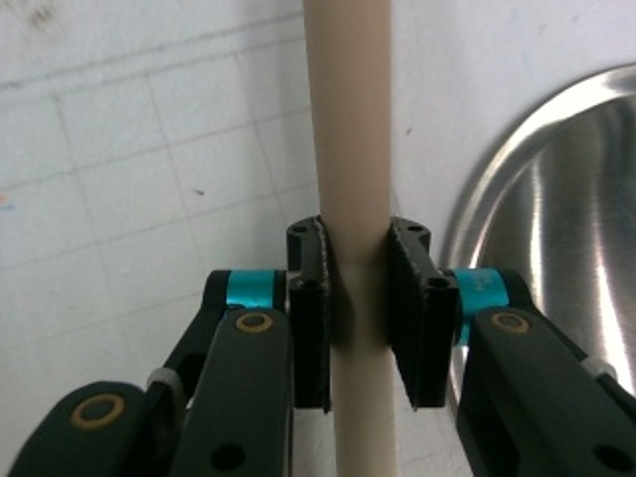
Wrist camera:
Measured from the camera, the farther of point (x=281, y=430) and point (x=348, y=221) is point (x=348, y=221).
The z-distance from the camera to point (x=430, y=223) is 12 cm.
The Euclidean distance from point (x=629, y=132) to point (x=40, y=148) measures 16 cm.
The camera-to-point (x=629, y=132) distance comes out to 12 cm.
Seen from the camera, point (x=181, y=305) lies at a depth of 11 cm.
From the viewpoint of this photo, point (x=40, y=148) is 11 cm away.
